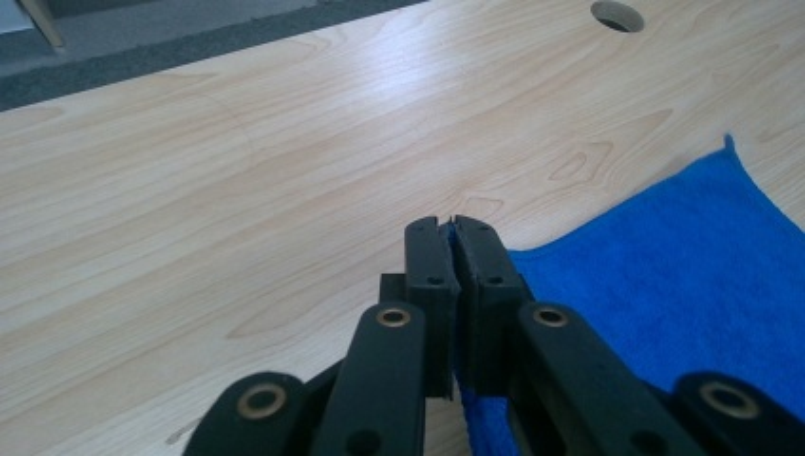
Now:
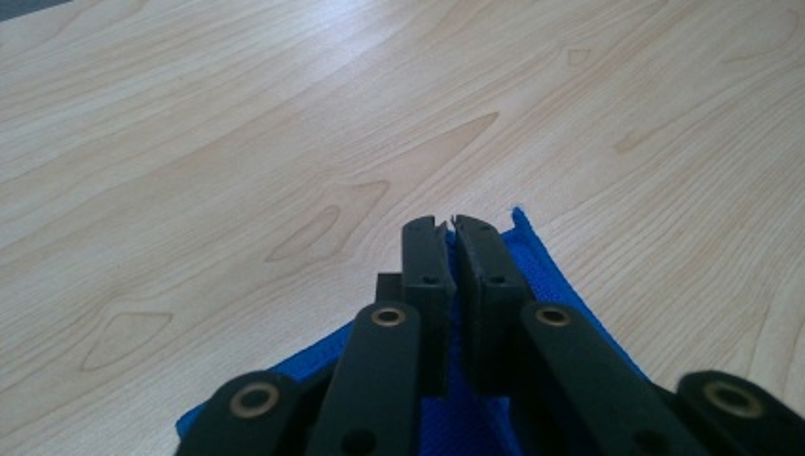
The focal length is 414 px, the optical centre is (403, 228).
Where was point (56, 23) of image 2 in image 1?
[374, 27]
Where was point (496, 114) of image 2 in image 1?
[671, 110]
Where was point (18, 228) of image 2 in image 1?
[396, 144]
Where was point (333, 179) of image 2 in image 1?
[576, 138]
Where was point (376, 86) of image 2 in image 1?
[588, 85]
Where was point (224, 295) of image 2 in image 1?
[530, 195]
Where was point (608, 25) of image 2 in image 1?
[737, 59]
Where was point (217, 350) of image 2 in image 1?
[535, 224]
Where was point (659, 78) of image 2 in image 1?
[782, 97]
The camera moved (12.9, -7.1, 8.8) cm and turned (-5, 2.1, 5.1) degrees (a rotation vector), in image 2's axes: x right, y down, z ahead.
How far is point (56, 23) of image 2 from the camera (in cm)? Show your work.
Match in image 1: (374, 27)
Lens distortion: small
Without the rotation = (374, 27) rotated by (5, -2.1, -5.1) degrees = (337, -16)
Parallax in x = 337 - 56 = 281 px
Pixels from centre = 337 - 403 = -66 px
Depth = (focal length × move right - pixels from centre × move ahead) / parallax = (414 × 12.9 - (-66) × 8.8) / 281 = (5340.6 - (-580.8)) / 281 = 5921.4 / 281 = 21.1 cm
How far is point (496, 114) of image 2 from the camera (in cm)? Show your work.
Match in image 1: (671, 110)
Lens distortion: small
Without the rotation = (671, 110) rotated by (5, -2.1, -5.1) degrees = (645, 50)
Parallax in x = 645 - 496 = 149 px
Pixels from centre = 645 - 403 = 242 px
Depth = (focal length × move right - pixels from centre × move ahead) / parallax = (414 × 12.9 - 242 × 8.8) / 149 = (5340.6 - 2129.6) / 149 = 3211 / 149 = 21.6 cm
